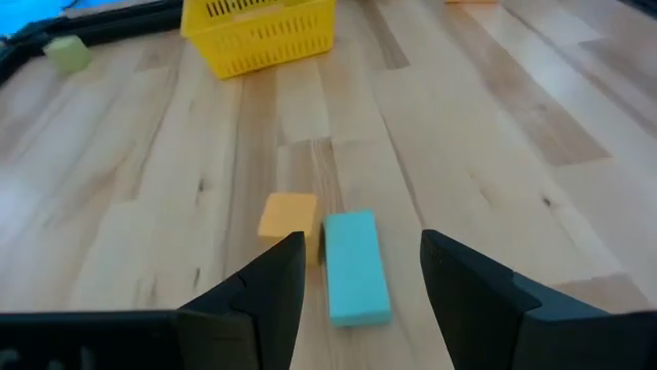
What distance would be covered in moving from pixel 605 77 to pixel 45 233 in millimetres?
446

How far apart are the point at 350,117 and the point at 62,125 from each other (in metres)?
0.297

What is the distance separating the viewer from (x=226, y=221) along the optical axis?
0.223 m

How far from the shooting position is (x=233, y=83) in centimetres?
34.1

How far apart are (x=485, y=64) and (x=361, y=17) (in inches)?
6.75

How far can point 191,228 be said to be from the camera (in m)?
0.224

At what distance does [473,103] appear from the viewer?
0.267m

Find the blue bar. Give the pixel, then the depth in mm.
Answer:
(356, 268), 170 mm

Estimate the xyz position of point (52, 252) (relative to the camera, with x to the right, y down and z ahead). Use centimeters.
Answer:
(-19.2, 4.4, 22.7)

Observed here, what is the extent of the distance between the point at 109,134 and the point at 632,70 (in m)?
0.459

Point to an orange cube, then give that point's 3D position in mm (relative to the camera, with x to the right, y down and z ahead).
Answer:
(285, 218), at (-25, 16, 180)

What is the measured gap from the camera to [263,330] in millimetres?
64

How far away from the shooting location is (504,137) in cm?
23.8

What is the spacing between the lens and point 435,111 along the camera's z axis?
26.7cm

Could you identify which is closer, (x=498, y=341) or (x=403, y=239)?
(x=498, y=341)

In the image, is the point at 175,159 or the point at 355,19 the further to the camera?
the point at 355,19

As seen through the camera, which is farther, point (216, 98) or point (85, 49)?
point (85, 49)

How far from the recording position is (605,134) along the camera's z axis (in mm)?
226

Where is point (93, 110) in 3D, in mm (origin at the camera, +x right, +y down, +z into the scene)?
(-251, -82, 347)
